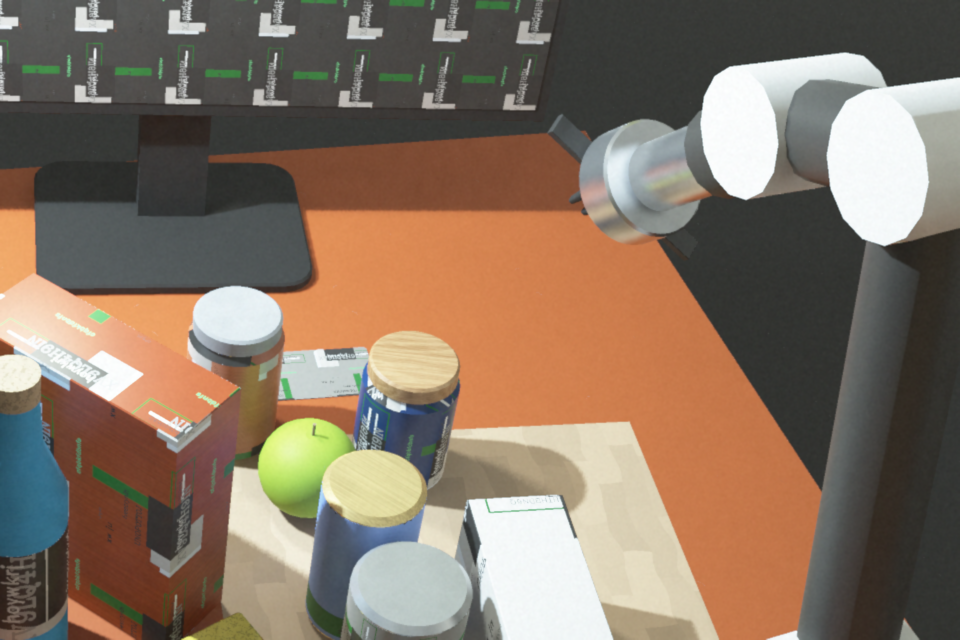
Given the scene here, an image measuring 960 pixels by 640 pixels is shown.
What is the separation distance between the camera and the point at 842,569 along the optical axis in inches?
36.77

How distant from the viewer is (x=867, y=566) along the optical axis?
927 mm

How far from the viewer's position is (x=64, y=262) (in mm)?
1347

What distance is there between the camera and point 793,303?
268.2 cm

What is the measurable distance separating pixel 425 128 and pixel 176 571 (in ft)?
6.303

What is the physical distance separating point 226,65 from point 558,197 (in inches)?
14.14

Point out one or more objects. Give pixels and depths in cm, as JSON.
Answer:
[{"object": "monitor", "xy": [242, 75], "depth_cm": 132.7}]

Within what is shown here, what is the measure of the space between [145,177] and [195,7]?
0.553 feet

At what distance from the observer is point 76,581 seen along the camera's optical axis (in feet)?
3.581

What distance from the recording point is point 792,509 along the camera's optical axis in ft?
4.192

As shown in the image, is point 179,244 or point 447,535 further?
point 179,244

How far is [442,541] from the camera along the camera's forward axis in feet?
3.925

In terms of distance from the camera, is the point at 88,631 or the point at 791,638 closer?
the point at 791,638

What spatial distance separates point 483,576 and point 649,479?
0.817ft

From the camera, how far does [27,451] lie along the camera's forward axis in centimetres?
94.8

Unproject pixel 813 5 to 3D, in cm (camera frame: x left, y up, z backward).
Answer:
(-68.1, 64.2, -346.7)

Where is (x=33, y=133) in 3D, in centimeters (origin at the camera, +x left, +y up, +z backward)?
(71.2, 29.7, -270.7)

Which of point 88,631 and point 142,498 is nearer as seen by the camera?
point 142,498
